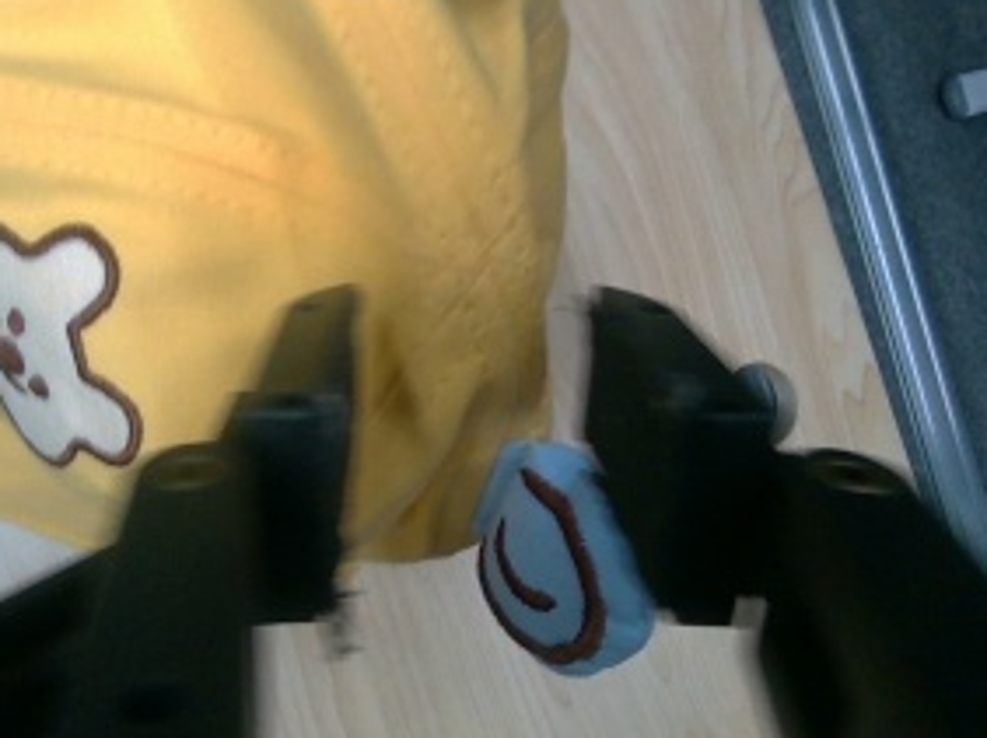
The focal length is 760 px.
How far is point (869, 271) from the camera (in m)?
1.183
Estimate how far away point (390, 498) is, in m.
0.115
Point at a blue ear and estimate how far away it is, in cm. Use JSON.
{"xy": [565, 592], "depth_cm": 9.3}
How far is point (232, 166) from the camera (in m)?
0.119
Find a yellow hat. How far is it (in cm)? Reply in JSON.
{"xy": [113, 120], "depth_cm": 11.8}
